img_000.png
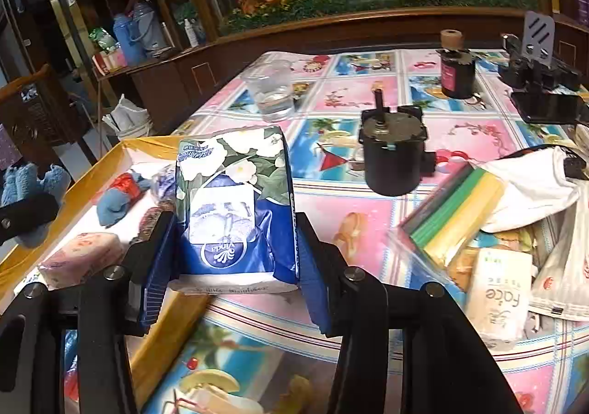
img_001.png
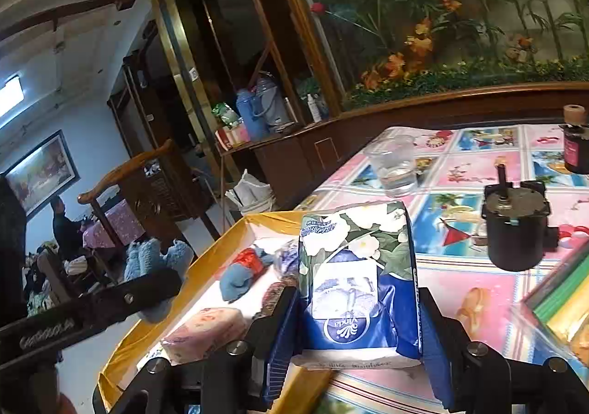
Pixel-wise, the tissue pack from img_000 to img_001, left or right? right
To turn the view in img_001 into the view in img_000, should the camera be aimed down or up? down
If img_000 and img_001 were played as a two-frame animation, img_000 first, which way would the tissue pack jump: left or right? right
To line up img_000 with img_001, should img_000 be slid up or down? down
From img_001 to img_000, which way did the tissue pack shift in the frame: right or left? left
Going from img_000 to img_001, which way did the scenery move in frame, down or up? down
